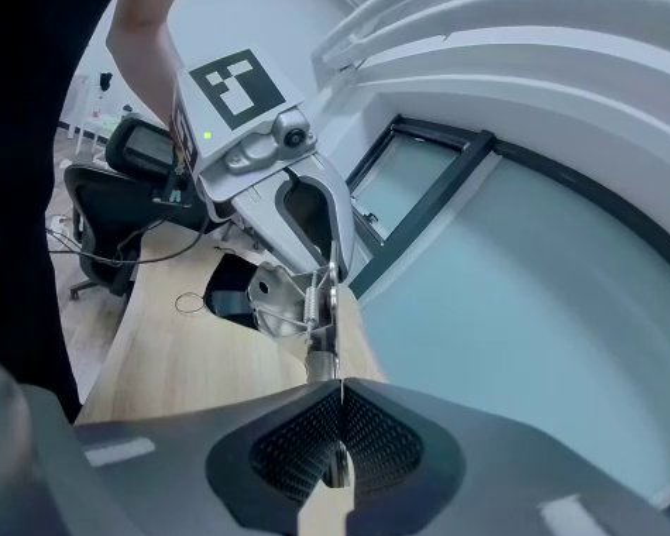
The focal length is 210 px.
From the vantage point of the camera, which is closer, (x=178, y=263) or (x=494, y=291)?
(x=178, y=263)

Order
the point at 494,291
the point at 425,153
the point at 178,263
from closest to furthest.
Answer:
the point at 178,263, the point at 494,291, the point at 425,153

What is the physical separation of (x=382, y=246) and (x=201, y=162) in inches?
46.52

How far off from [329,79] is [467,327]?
264.9 centimetres

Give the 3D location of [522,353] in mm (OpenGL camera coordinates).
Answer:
(698, -316, -592)

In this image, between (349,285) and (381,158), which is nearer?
(349,285)

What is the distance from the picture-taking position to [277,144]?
14.8cm

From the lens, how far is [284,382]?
418 millimetres

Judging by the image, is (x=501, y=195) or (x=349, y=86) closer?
(x=501, y=195)

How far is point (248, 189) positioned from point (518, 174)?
121.1 centimetres

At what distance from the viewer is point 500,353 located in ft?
2.16

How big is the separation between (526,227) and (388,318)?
83.1cm

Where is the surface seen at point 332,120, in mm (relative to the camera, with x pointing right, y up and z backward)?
(-44, 1516, -1950)

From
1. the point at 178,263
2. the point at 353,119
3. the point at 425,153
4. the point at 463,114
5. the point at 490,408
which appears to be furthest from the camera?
the point at 353,119

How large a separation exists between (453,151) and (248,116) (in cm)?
138.8

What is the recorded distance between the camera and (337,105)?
1.96 m

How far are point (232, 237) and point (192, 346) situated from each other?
1.435 feet

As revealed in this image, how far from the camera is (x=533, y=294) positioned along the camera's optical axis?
2.049ft

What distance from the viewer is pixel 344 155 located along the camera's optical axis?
1.70m

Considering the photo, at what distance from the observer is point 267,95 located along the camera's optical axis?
12.6 cm

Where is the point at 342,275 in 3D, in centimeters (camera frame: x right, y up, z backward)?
(0.6, -0.6, -17.3)

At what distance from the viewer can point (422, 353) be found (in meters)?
0.93

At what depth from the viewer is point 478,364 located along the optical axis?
70.9 cm
